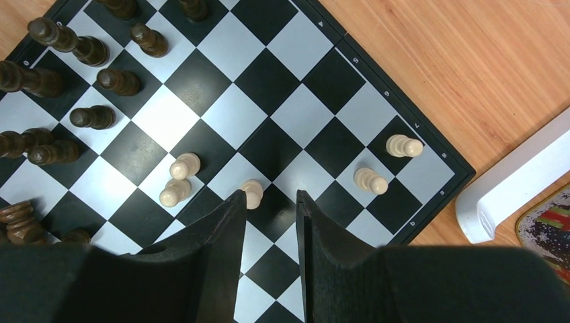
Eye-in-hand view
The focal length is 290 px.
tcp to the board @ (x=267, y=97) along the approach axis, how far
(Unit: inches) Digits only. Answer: 3
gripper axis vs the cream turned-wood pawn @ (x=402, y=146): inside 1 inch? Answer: no
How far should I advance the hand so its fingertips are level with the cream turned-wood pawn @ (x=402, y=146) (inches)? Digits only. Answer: 2
